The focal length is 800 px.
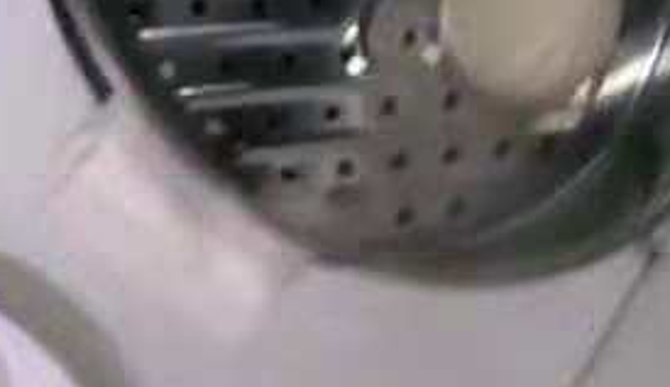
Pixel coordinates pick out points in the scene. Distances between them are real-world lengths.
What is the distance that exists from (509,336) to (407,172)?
21.2cm

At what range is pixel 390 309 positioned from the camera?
18.89 inches

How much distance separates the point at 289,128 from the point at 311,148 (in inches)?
0.47

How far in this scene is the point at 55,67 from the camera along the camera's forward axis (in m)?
0.426

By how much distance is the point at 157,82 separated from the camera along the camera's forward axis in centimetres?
29.8

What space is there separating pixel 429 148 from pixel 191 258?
170 millimetres

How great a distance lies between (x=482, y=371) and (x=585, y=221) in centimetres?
19.4

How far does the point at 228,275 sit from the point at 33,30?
169 mm

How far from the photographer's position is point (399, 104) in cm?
33.4

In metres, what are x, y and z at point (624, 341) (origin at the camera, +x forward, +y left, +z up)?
(0.526, -0.188, -0.097)

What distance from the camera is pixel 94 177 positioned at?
0.429 metres

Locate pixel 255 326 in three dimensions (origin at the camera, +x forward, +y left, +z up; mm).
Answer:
(453, 46, -76)

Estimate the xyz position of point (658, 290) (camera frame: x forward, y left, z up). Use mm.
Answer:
(535, -212, -64)

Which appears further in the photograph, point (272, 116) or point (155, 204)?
point (155, 204)

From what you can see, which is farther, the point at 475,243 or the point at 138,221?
the point at 138,221

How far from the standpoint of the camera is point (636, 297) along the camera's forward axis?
531 millimetres

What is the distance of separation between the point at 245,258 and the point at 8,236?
0.129 meters

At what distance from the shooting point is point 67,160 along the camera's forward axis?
1.395ft

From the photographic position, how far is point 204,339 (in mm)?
444

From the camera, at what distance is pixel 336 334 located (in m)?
0.468
